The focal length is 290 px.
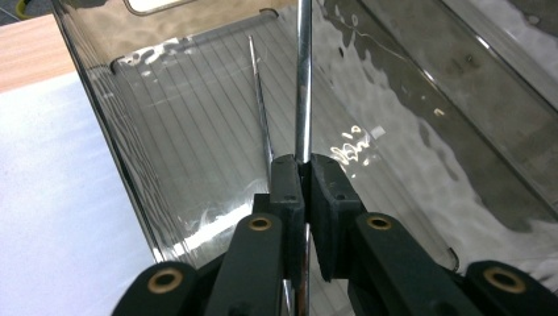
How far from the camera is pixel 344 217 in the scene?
7.5 centimetres

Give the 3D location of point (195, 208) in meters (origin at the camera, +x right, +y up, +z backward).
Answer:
(-0.053, -0.032, -0.182)

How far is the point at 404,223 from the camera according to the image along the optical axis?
0.19 metres

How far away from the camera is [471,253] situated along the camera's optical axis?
19.1cm

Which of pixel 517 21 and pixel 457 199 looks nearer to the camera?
pixel 457 199

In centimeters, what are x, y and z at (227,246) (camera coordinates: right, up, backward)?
(-3.2, -5.4, -17.4)

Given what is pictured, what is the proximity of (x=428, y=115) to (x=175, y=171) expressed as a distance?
186 mm

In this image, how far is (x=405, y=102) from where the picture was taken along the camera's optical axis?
0.21 metres

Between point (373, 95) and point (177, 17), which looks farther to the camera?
point (177, 17)

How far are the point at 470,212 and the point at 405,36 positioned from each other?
0.13 m

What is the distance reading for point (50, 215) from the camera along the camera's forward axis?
174 millimetres

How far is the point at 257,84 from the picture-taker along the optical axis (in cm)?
22.4

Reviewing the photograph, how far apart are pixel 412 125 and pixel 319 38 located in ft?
0.32

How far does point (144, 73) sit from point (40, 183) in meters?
0.10

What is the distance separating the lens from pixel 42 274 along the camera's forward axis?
0.529 ft

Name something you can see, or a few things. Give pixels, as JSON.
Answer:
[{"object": "thin metal chopstick", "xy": [303, 79]}]

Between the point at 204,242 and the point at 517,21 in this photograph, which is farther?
the point at 517,21

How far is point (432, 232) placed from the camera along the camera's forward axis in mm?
192
